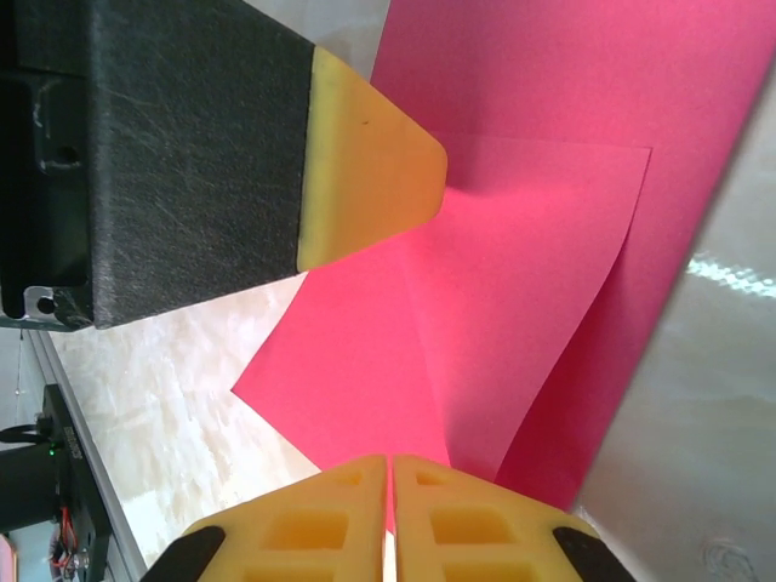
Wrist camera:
### Along the approach axis only, how far from the fingertips to the pink paper sheet located at (418, 340)? No need to be exact. Say it as you would aloud.
four centimetres

